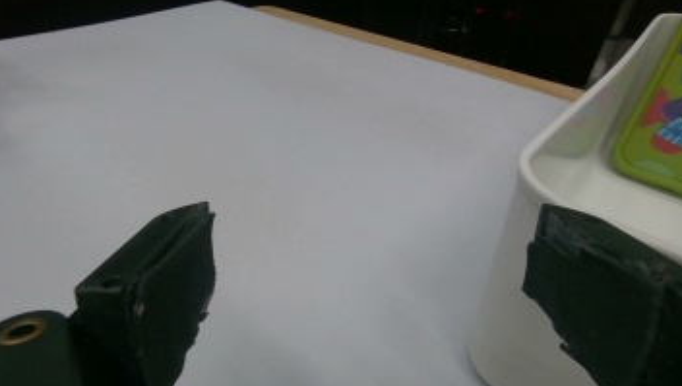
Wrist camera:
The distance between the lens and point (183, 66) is 42.9 centimetres.
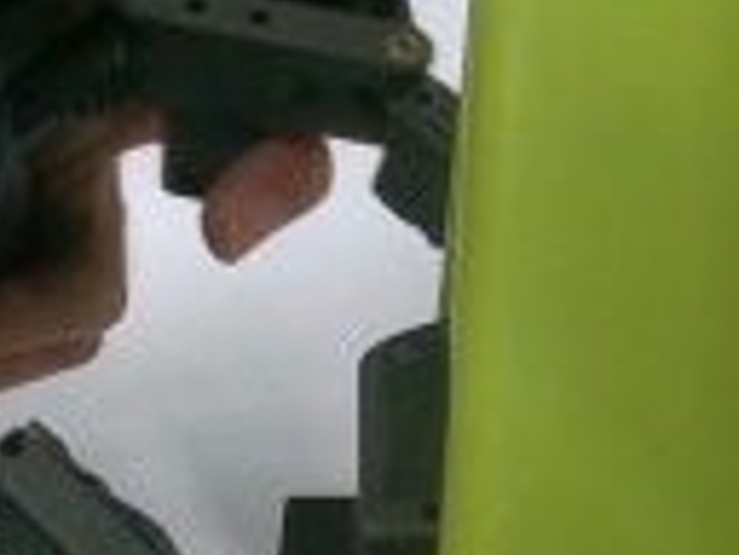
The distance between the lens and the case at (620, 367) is 6.3 centimetres.
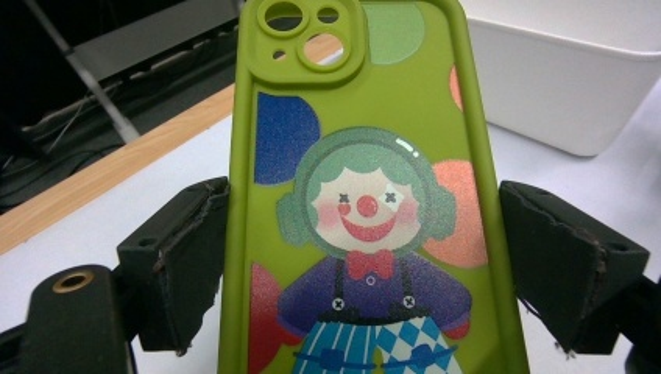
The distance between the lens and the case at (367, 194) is 8.6 centimetres.
